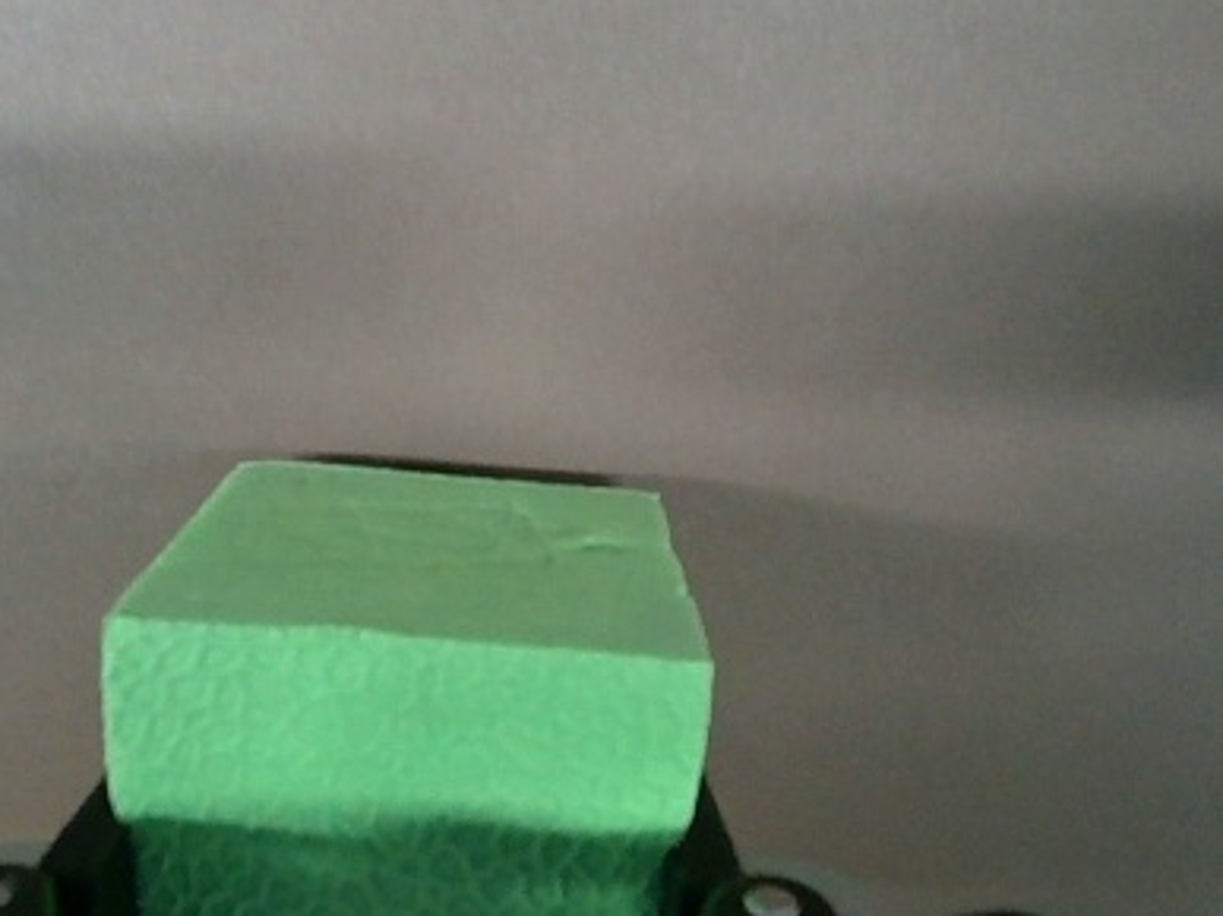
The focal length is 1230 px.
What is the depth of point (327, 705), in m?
0.122
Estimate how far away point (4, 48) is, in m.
0.176
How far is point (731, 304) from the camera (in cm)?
18.2
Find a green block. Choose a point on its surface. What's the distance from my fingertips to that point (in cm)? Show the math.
Where the fingertips would meet: pixel (413, 823), depth ≈ 16.4 cm
Green block: pixel (406, 702), depth ≈ 12.2 cm
Ahead = object depth - fingertip depth = 12.2 - 16.4 = -4.2 cm
Right of the fingertips ≈ 0.2 cm
Down from the fingertips ≈ -2.8 cm
Distance = √(ahead² + right² + down²) = √((-4.2)² + 0.2² + (-2.8)²) = 5.1 cm
